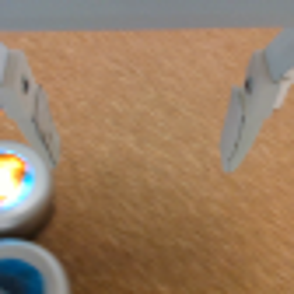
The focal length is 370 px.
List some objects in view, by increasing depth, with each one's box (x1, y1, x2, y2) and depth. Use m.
1. white cylindrical container: [0, 238, 70, 294], 0.196 m
2. white cylindrical container: [0, 140, 52, 238], 0.227 m

